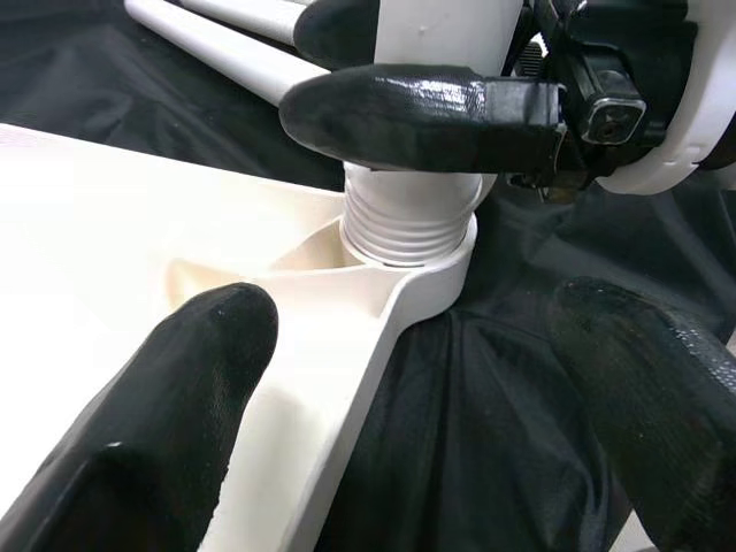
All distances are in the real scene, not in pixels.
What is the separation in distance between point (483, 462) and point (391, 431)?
0.032m

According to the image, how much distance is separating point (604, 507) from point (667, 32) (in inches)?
5.39

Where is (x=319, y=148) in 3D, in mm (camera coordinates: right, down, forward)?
(-15, -34, 128)

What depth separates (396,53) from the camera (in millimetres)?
118

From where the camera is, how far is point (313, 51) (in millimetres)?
162

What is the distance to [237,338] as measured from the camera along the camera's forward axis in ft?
0.264

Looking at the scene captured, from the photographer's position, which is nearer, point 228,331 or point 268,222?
point 228,331

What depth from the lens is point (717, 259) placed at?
213 millimetres

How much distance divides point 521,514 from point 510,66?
5.14 inches

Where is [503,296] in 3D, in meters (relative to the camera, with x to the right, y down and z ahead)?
(0.053, 0.009, 0.193)

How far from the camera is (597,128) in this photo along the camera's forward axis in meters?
0.104

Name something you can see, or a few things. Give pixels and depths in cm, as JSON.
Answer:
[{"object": "socket", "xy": [435, 286], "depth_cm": 17.5}]

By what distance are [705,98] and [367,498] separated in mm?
142

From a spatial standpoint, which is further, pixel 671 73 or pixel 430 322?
pixel 430 322

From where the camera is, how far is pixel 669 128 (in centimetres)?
11.6

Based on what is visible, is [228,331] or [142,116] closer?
[228,331]

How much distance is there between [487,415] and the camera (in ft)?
0.512

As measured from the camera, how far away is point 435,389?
0.164 m
